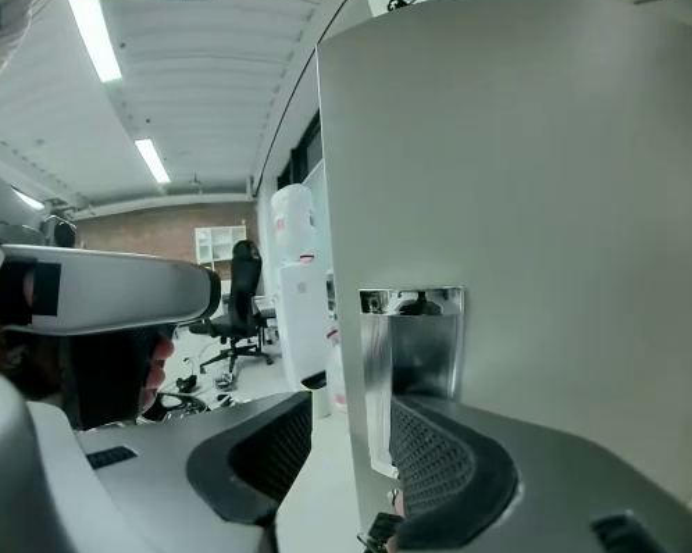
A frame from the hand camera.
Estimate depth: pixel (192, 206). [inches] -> 141
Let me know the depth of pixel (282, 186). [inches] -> 139
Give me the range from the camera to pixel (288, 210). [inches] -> 48
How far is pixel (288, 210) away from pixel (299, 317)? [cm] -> 63
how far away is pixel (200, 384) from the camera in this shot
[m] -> 1.37
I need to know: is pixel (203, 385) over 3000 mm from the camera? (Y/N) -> N
